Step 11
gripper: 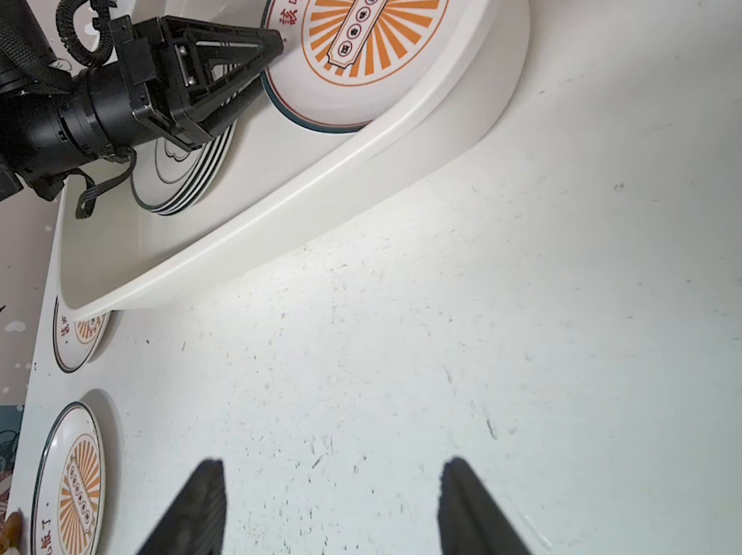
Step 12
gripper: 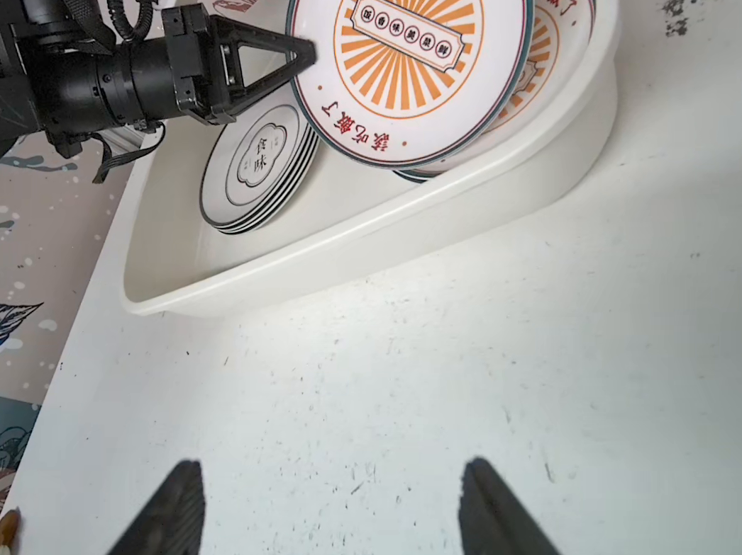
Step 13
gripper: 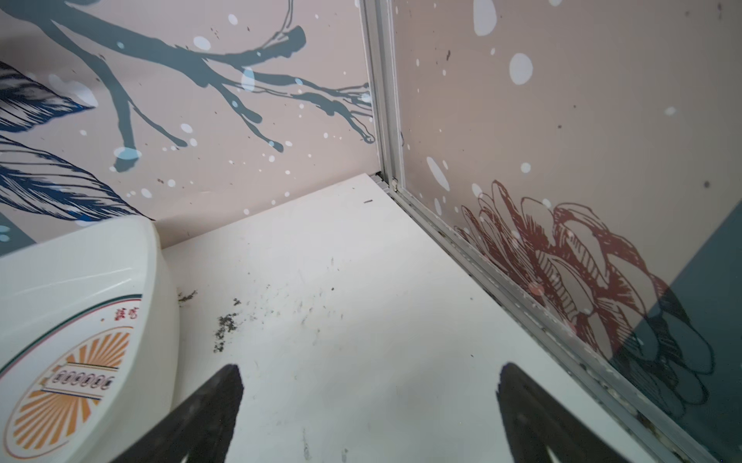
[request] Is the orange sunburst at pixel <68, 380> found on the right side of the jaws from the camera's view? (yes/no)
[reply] No
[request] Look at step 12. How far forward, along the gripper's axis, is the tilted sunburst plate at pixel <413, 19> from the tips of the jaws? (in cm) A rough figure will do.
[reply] 29 centimeters forward.
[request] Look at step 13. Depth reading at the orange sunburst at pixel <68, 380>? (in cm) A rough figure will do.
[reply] It's about 27 centimeters away.
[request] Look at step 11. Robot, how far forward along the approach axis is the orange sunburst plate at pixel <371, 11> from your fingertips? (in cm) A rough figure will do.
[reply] Close to 30 centimeters.
